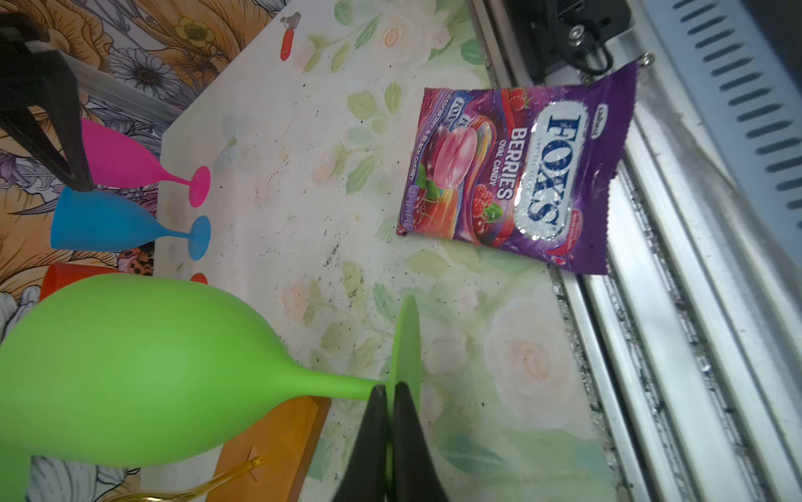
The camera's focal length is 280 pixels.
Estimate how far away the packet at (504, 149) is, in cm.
21.5
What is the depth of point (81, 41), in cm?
54.3
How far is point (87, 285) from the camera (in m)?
0.112
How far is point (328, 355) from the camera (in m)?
0.315
